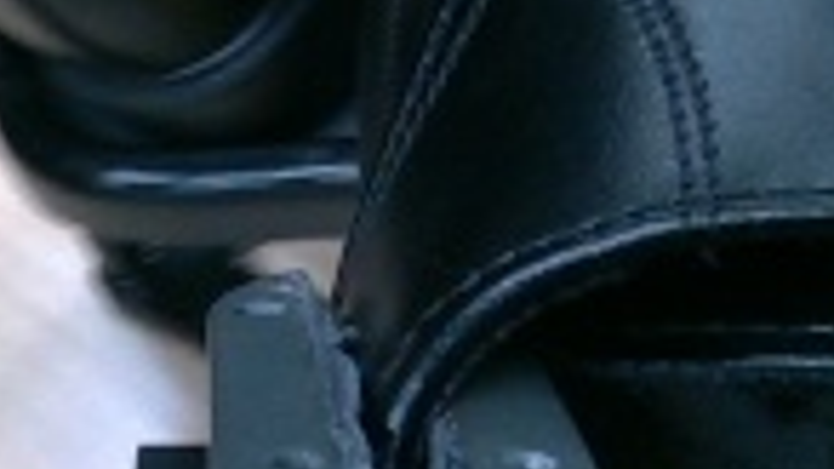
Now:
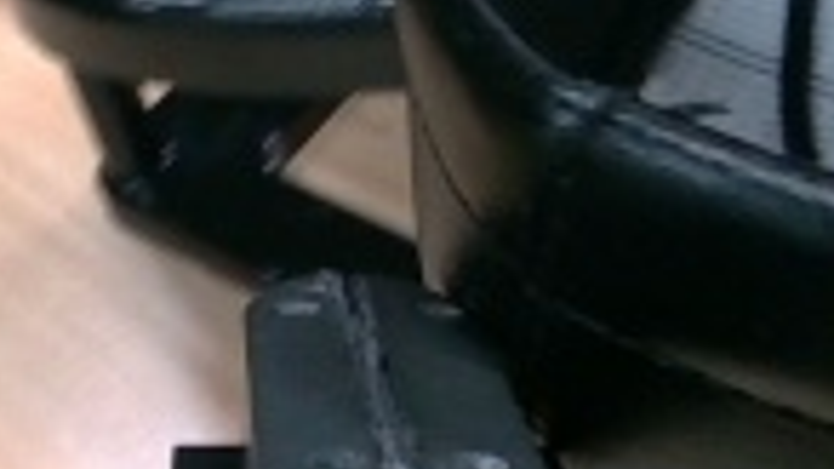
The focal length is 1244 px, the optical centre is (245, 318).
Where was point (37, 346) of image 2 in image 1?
[54, 425]
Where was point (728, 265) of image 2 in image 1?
on the gripper
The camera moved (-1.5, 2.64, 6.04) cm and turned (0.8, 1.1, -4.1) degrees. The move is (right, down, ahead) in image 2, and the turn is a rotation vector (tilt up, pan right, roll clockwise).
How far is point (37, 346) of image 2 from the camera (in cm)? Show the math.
Match in image 1: (54, 425)
Lens distortion: small
With the camera's turn undone = (54, 425) rotated by (-0.8, -1.1, 4.1) degrees = (21, 428)
Disparity in y = 428 - 346 = 82 px
Pixels from centre = 428 - 318 = 110 px
Depth = (focal length * move down - pixels from centre * move ahead) / disparity = (1244 * 2.64 - 110 * 6.04) / 82 = (3284.16 - 664.4) / 82 = 2619.76 / 82 = 31.9 cm
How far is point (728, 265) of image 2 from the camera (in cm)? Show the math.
Match in image 1: it moves with the camera, so can't triangulate
Depth ~ 7.2 cm
